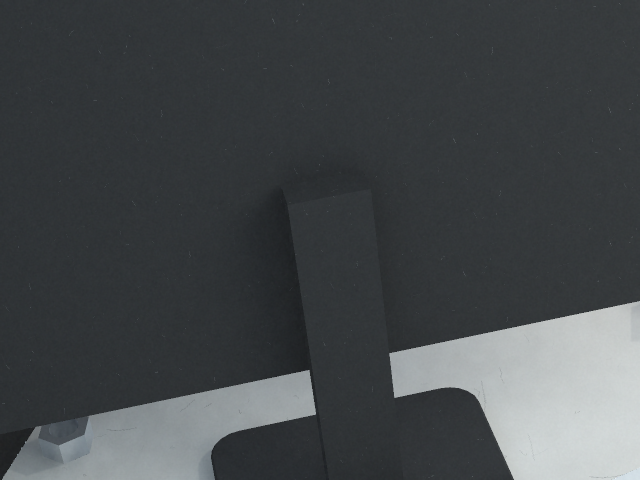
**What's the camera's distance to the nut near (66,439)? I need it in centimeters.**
115.2 centimetres

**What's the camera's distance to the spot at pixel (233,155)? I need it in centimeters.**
92.0 centimetres

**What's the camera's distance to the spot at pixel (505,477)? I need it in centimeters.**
107.2 centimetres

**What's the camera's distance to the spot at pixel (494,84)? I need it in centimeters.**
92.8 centimetres

